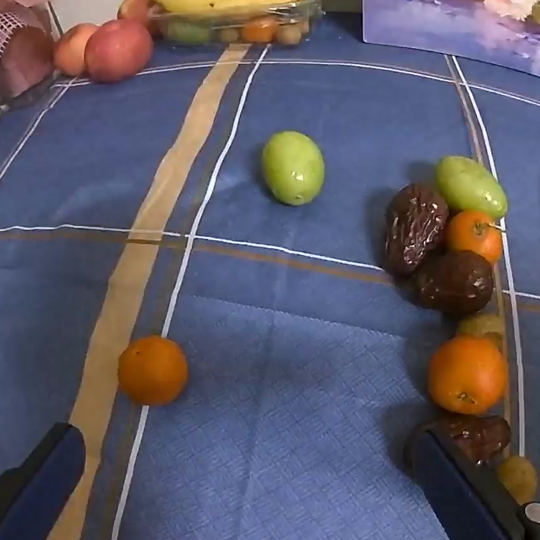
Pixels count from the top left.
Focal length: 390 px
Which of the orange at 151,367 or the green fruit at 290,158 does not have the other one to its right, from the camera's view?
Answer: the green fruit
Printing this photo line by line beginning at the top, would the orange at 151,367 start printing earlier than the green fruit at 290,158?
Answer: no
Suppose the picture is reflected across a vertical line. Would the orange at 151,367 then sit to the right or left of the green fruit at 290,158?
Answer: right
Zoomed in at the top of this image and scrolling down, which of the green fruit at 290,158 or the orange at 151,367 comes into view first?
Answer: the green fruit
